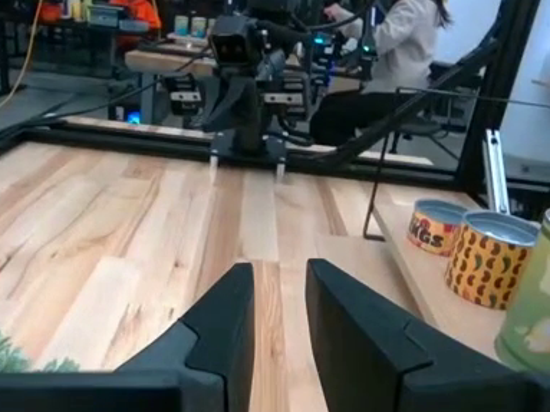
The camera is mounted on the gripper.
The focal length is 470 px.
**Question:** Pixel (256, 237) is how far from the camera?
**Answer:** 21.0 in

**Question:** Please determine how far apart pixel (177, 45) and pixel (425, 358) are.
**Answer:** 103.0 in

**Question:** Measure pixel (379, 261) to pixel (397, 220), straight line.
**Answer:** 2.0 in

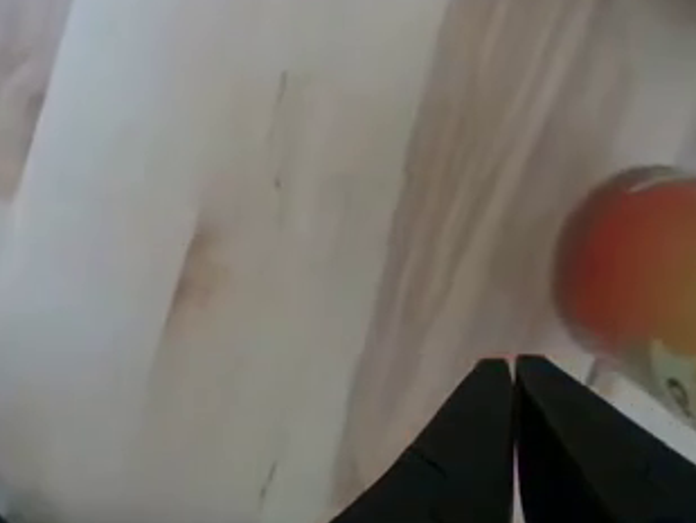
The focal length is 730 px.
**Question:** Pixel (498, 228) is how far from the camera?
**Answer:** 8.8 in

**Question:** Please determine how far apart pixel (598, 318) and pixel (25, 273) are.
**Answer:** 6.3 in

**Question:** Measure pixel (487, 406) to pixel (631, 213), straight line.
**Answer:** 5.5 in

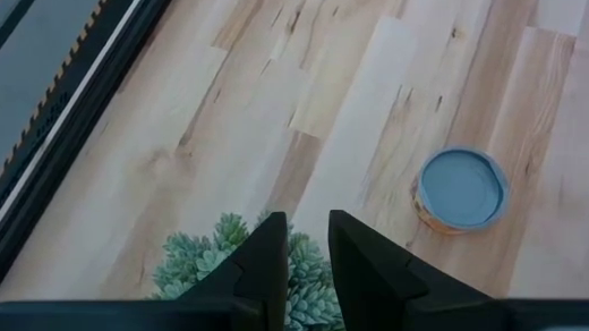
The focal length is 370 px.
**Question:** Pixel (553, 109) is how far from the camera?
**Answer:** 13.1 in

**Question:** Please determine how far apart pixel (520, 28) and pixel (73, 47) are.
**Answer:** 66.4 in

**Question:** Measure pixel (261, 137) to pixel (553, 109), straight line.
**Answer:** 10.3 in

